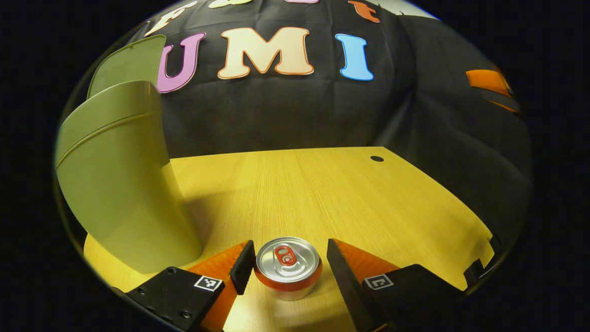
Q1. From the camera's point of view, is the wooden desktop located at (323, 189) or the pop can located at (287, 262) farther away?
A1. the wooden desktop

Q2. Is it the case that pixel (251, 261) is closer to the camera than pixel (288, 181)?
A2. yes

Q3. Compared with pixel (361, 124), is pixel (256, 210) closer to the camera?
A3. yes

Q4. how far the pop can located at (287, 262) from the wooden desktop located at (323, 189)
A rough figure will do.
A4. ~12 in

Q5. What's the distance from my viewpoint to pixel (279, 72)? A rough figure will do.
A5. ~20 in

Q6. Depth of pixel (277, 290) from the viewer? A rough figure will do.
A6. ~4 in

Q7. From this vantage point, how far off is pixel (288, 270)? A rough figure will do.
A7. ~4 in

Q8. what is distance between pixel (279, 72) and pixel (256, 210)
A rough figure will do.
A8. ~21 in

